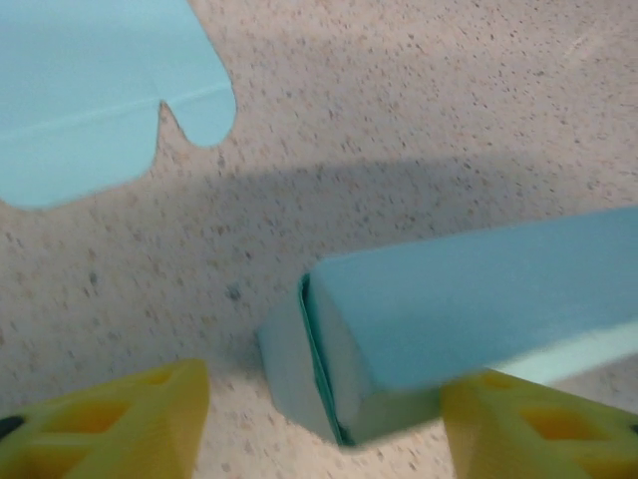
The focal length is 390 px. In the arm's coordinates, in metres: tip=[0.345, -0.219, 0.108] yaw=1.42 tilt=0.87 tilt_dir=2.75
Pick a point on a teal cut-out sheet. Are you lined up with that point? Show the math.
Teal cut-out sheet: at (92, 67)
Where the gripper would land if it went straight down: (283, 383)
Offset right in the image ≈ -0.105 m
Offset up in the image ≈ 0.159 m
Image right, in the arm's axes = (cos(yaw), sin(yaw)) = (cos(1.42), sin(1.42)) = (0.150, 0.989)
Image up, in the arm's axes = (-sin(yaw), cos(yaw)) = (-0.989, 0.150)
Move = offset right · image right + offset up · image up = -0.105 · (0.150, 0.989) + 0.159 · (-0.989, 0.150) = (-0.173, -0.080) m
Target = tip + move = (0.345, -0.219) + (-0.173, -0.080) = (0.172, -0.299) m
Length of the move = √((-0.173)² + (-0.080)²) = 0.191 m
Lined up (within 0.02 m)? 0.191 ≥ 0.02, so no
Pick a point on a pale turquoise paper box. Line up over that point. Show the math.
Pale turquoise paper box: at (532, 301)
Where the gripper would land if it went straight down: (283, 383)
Offset right in the image ≈ 0.054 m
Offset up in the image ≈ 0.019 m
Image right, in the arm's axes = (cos(yaw), sin(yaw)) = (cos(1.42), sin(1.42)) = (0.150, 0.989)
Image up, in the arm's axes = (-sin(yaw), cos(yaw)) = (-0.989, 0.150)
Move = offset right · image right + offset up · image up = 0.054 · (0.150, 0.989) + 0.019 · (-0.989, 0.150) = (-0.011, 0.056) m
Target = tip + move = (0.345, -0.219) + (-0.011, 0.056) = (0.334, -0.163) m
Length of the move = √((-0.011)² + 0.056²) = 0.057 m
Lined up before moving (within 0.02 m)? 0.057 ≥ 0.02, so no
